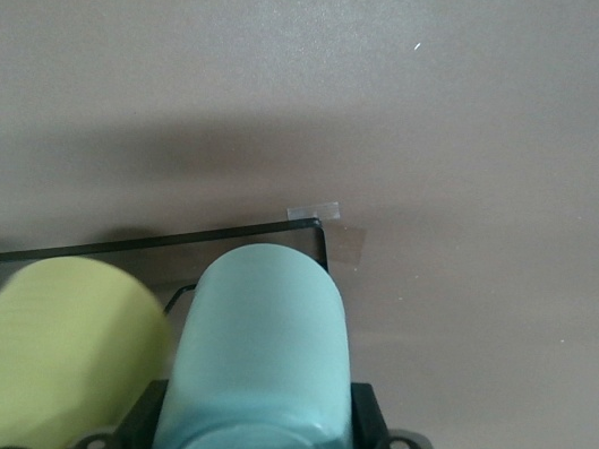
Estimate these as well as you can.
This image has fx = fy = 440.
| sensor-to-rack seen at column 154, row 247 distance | 260 mm |
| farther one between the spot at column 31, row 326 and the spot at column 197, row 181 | the spot at column 197, row 181 |
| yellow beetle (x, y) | not found |
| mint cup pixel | column 256, row 354 |
